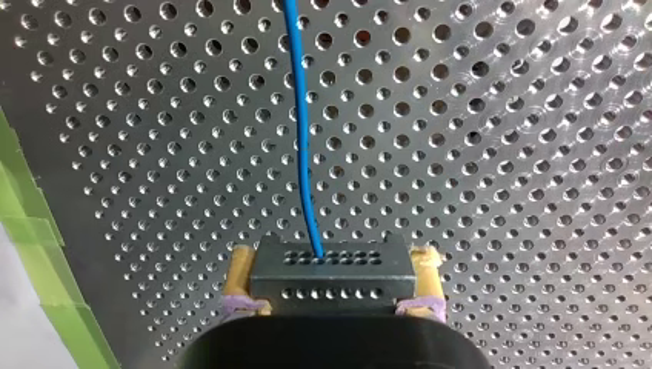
range to the black connector at column 331, row 280:
110 mm
range to pixel column 420, row 20:
233 mm
range to pixel column 452, row 237:
309 mm
range to pixel column 202, row 223:
327 mm
range to pixel column 531, row 66:
241 mm
range to pixel column 214, row 53:
255 mm
depth reading for pixel column 79, row 199:
321 mm
measured depth of pixel column 357, row 113:
264 mm
